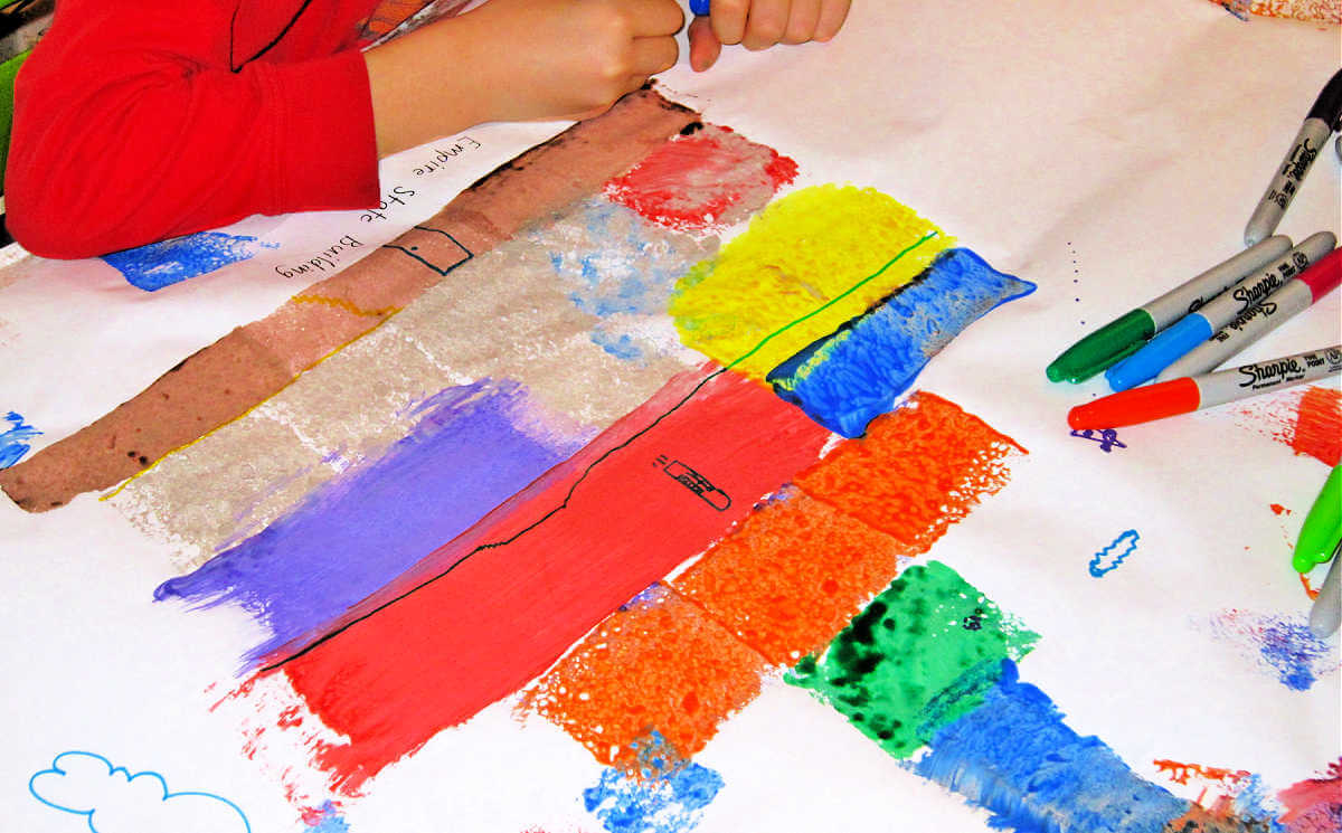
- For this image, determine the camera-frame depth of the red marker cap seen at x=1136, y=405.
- 27.1in
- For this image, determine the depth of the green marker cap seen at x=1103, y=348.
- 27.8in
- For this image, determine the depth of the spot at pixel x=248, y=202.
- 30.4in
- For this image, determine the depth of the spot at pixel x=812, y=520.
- 25.8in
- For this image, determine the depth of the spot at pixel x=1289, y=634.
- 24.7in
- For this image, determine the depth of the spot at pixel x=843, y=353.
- 28.3in
